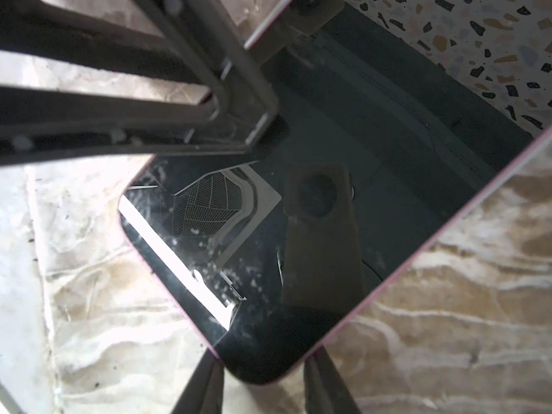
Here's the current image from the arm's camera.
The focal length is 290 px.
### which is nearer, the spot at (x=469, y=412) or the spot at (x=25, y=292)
the spot at (x=469, y=412)

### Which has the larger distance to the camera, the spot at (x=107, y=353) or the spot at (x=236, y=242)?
the spot at (x=107, y=353)

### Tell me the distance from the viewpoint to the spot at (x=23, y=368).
4.8 inches

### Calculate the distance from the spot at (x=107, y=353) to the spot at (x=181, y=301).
1.9 inches

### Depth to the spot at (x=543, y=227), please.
3.4 inches

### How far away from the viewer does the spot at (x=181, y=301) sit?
3.8 inches

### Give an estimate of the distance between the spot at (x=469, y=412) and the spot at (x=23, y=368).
6.7 inches

